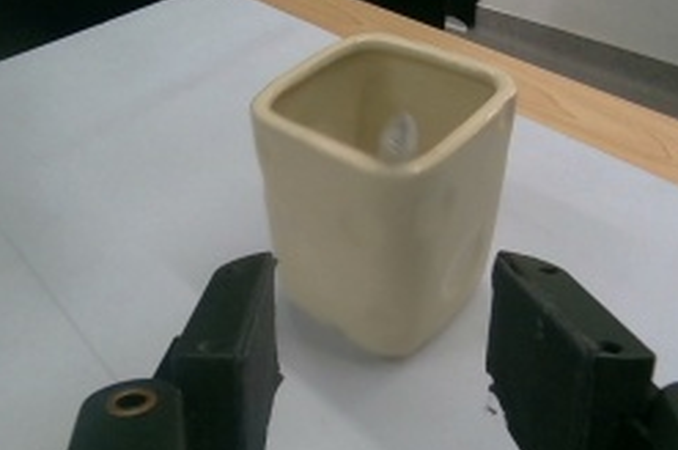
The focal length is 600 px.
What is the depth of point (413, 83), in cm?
25.5
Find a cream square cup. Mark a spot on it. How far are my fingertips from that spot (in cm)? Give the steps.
Where the fingertips would meet: at (378, 302), depth ≈ 11.2 cm
Cream square cup: at (382, 212), depth ≈ 19.9 cm
Forward = object depth - fingertip depth = 19.9 - 11.2 = 8.7 cm
Right of the fingertips ≈ 0.8 cm
Down from the fingertips ≈ -2.5 cm
Distance = √(forward² + right² + down²) = √(8.7² + 0.8² + (-2.5)²) = 9.1 cm
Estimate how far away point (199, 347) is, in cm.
7.6
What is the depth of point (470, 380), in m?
0.258
